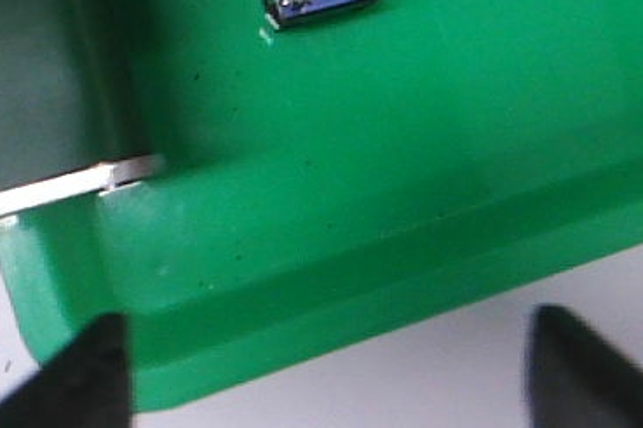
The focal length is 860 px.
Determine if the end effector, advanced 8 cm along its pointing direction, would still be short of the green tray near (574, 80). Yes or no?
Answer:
yes
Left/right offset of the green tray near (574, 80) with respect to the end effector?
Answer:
Maybe 8.1 cm to the right.
